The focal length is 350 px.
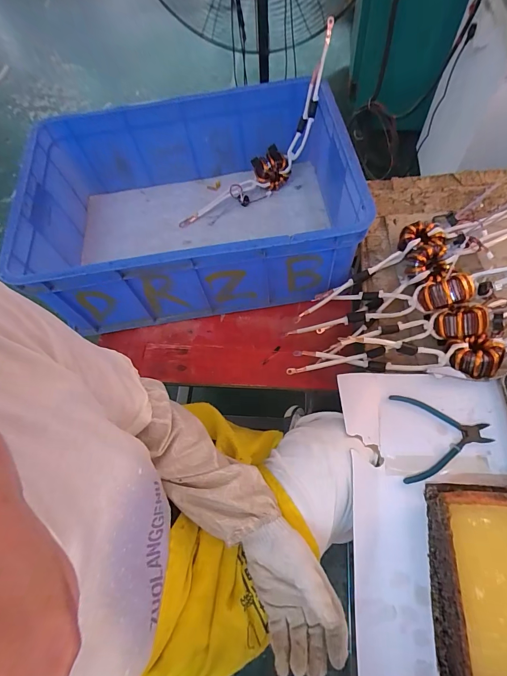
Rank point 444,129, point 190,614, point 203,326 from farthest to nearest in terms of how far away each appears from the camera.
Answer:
1. point 444,129
2. point 203,326
3. point 190,614

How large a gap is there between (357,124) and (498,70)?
797 millimetres

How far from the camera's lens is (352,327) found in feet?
2.024

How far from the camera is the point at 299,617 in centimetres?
39.1

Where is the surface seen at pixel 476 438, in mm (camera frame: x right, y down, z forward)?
(329, 148, 495)

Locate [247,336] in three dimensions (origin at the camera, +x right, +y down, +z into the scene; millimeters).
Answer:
(-11, -2, 692)

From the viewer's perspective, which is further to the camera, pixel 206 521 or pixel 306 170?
pixel 306 170

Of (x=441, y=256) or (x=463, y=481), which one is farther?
(x=441, y=256)

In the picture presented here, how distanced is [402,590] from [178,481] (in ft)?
1.037

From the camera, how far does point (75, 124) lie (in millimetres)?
731

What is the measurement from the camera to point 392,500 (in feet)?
1.524

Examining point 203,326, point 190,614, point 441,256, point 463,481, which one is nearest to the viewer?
point 190,614

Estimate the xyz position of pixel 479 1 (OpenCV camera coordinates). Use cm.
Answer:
(72.9, -108.2, 110.2)

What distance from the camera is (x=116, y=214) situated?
2.850 ft

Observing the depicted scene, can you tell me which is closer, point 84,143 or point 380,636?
point 380,636

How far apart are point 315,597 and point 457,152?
60.40 inches

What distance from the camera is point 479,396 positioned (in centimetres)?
51.6

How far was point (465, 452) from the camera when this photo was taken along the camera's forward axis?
1.598ft

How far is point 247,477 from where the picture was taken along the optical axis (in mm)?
428

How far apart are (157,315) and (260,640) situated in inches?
21.22

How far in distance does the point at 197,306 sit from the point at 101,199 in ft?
1.460

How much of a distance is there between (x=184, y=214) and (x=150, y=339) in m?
0.323

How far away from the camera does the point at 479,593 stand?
377 mm
